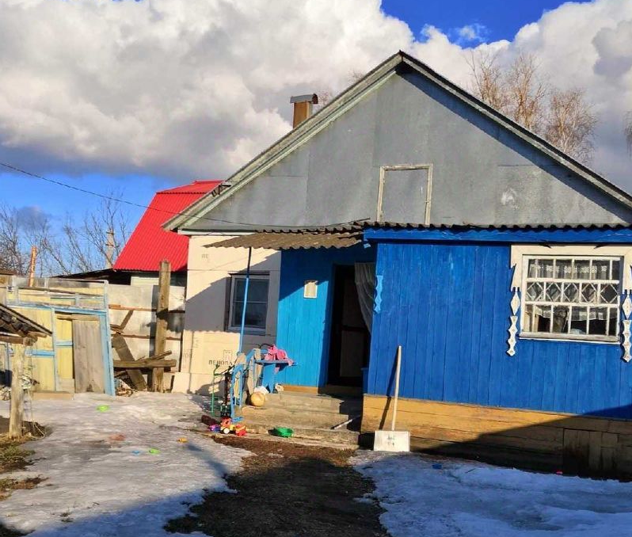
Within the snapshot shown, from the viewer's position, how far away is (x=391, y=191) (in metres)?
14.2

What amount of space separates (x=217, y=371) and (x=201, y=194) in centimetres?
936

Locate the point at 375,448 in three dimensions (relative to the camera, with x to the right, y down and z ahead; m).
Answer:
(0.87, 2.66, 9.75)

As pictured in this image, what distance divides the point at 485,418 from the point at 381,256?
291 centimetres

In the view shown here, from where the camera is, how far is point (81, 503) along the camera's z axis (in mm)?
6350

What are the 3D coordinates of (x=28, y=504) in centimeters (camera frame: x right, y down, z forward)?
(-269, 222, 631)

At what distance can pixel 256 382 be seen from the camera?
39.4ft

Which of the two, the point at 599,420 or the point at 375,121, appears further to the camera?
the point at 375,121

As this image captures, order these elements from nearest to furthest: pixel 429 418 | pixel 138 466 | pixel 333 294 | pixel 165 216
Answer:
1. pixel 138 466
2. pixel 429 418
3. pixel 333 294
4. pixel 165 216

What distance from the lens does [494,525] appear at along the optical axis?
6.09 meters

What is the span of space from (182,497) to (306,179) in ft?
30.9

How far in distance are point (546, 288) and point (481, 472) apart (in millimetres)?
2851

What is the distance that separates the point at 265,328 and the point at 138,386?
352 cm

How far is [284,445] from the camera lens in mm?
10145

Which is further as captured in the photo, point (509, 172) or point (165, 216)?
point (165, 216)

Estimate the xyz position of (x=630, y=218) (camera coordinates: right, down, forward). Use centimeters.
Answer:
(592, -95, 1249)

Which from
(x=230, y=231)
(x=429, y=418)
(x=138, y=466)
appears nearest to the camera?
(x=138, y=466)

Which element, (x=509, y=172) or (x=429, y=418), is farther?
(x=509, y=172)

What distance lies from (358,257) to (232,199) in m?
4.48

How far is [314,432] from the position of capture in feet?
34.6

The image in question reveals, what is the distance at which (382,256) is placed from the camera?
10.4m

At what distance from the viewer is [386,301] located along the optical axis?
34.0 feet

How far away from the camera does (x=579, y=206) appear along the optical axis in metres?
12.8
